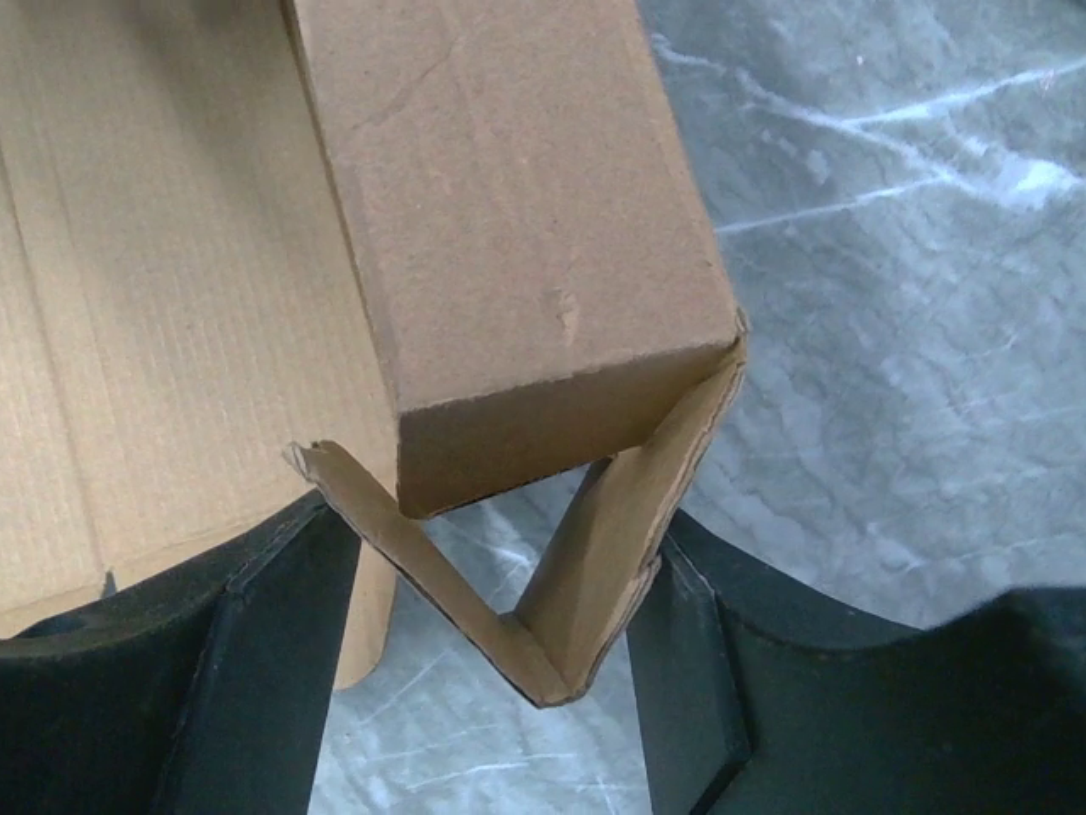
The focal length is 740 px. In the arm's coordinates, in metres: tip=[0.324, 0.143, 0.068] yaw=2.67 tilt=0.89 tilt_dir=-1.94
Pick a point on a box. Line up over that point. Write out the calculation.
Box: pixel (229, 238)
Spot straight below the gripper: (487, 496)
Offset right in the image ≈ -0.088 m
Offset up in the image ≈ 0.069 m
Image right, in the arm's axes = (cos(yaw), sin(yaw)) = (cos(2.67), sin(2.67)) = (-0.891, 0.454)
Image up, in the arm's axes = (-sin(yaw), cos(yaw)) = (-0.454, -0.891)
Move = offset right × image right + offset up × image up = -0.088 × (-0.891, 0.454) + 0.069 × (-0.454, -0.891) = (0.047, -0.101) m
Target = tip + move = (0.324, 0.143) + (0.047, -0.101) = (0.371, 0.042) m
Distance to move = √(0.047² + (-0.101)²) = 0.111 m
Lined up to begin with (within 0.02 m)? 0.111 ≥ 0.02, so no
